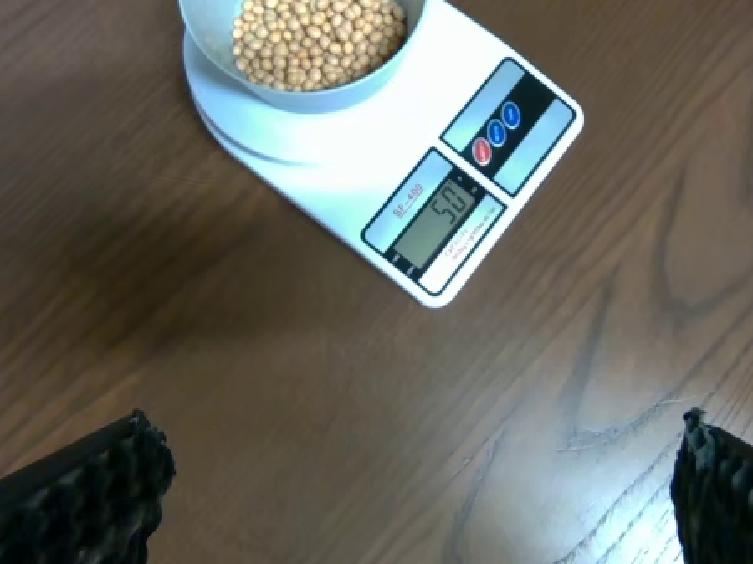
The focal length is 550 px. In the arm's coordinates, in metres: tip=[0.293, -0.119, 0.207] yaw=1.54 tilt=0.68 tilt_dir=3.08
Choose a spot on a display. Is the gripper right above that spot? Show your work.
Display: pixel (442, 215)
Spot straight below the gripper: (413, 407)
Gap right in the picture ≈ 0.015 m
Gap up in the picture ≈ 0.107 m
Picture right, in the arm's axes = (cos(yaw), sin(yaw)) = (cos(1.54), sin(1.54)) = (0.031, 1.000)
Picture up, in the arm's axes = (-sin(yaw), cos(yaw)) = (-1.000, 0.031)
Move = gap right × picture right + gap up × picture up = 0.015 × (0.031, 1.000) + 0.107 × (-1.000, 0.031) = (-0.107, 0.018) m
New position = tip + move = (0.293, -0.119) + (-0.107, 0.018) = (0.186, -0.101) m
Distance to move = √((-0.107)² + 0.018²) = 0.109 m
Lined up (within 0.02 m)? 0.109 ≥ 0.02, so no
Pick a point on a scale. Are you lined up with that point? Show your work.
Scale: pixel (412, 169)
Spot straight below the gripper: (413, 407)
Gap right in the picture ≈ -0.002 m
Gap up in the picture ≈ 0.131 m
Picture right, in the arm's axes = (cos(yaw), sin(yaw)) = (cos(1.54), sin(1.54)) = (0.031, 1.000)
Picture up, in the arm's axes = (-sin(yaw), cos(yaw)) = (-1.000, 0.031)
Move = gap right × picture right + gap up × picture up = -0.002 × (0.031, 1.000) + 0.131 × (-1.000, 0.031) = (-0.131, 0.002) m
New position = tip + move = (0.293, -0.119) + (-0.131, 0.002) = (0.162, -0.117) m
Distance to move = √((-0.131)² + 0.002²) = 0.131 m
Lined up (within 0.02 m)? 0.131 ≥ 0.02, so no
